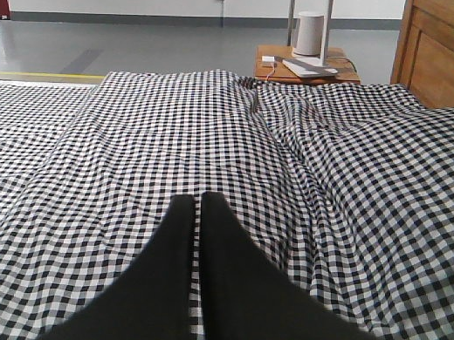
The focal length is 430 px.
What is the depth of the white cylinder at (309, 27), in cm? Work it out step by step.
Real span ~ 18.9 cm
Endpoints: (306, 56), (311, 12)
Apparent span = sqrt((311 - 306)**2 + (56 - 12)**2) = 44 px
Distance from the camera = focal length * real span / apparent span = 430 * 18.9 / 44 = 184.7 cm
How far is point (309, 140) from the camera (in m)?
0.997
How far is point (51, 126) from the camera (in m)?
1.260
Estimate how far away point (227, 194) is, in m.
0.782
